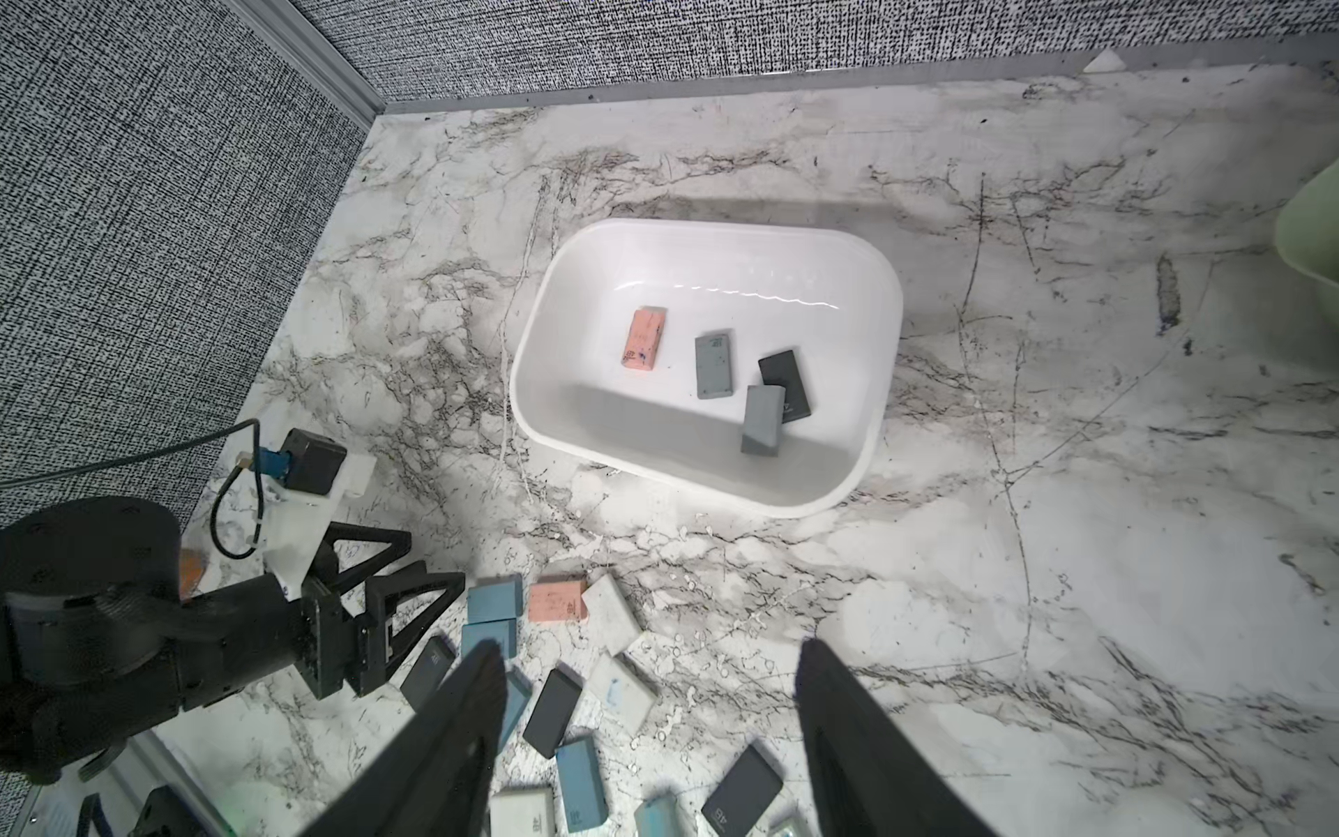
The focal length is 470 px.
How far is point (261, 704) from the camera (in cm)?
42.9
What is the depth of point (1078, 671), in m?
0.239
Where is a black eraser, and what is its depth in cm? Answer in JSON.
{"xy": [778, 367], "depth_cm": 33.0}
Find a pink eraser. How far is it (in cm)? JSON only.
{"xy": [648, 321], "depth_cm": 38.0}
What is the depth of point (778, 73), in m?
0.403
